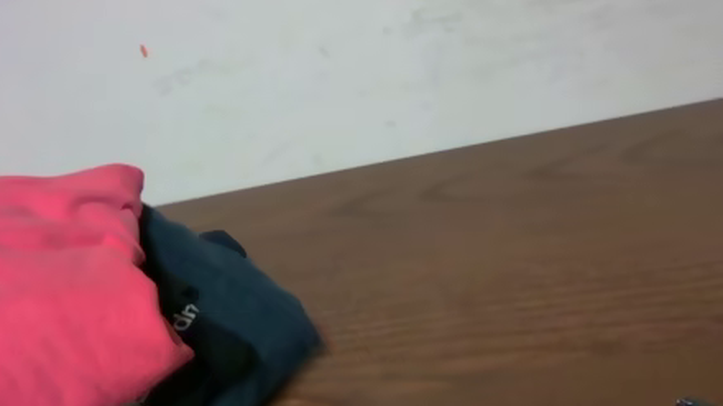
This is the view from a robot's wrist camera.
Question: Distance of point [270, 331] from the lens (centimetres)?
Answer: I'd estimate 31.5 centimetres.

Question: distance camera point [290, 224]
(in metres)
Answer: It's about 0.535 metres away.

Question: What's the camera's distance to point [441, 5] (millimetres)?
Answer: 559 millimetres from the camera.

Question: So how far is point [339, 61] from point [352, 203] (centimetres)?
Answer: Looks like 15.4 centimetres.

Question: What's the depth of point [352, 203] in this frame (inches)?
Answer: That's 21.7 inches.

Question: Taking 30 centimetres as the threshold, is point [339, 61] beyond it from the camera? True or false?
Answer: True.

